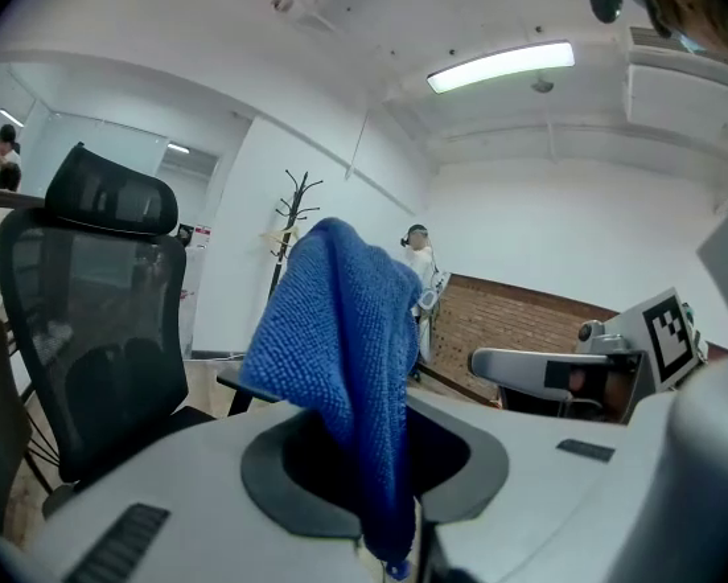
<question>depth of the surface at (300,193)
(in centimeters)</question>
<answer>Its depth is about 146.8 cm.</answer>
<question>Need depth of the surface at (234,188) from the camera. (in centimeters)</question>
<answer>133.6 cm from the camera.</answer>
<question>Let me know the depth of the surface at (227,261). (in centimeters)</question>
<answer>143.9 cm, roughly.</answer>
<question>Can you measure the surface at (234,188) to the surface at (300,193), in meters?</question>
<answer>My estimate is 0.546 m.</answer>
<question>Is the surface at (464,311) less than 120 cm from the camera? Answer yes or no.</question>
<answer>No.</answer>
